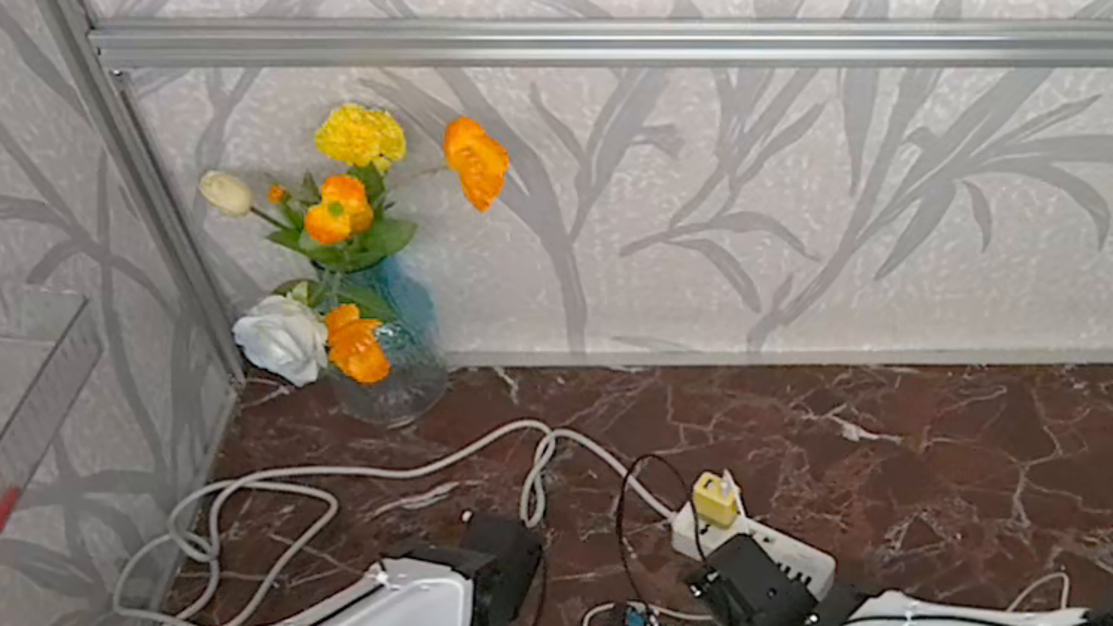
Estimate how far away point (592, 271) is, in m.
1.187
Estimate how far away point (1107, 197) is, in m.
1.120
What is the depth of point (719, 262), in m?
1.179
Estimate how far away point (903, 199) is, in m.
1.118
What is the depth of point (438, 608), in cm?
66.1
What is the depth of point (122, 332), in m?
1.058
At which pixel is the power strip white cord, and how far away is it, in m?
(509, 426), 1.163 m
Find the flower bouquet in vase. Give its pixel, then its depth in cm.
(357, 320), 90.4 cm
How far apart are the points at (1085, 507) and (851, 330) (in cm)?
32.5
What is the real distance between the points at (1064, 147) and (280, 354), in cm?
75.0
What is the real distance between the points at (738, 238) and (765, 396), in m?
0.175
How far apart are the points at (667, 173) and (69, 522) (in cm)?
63.8
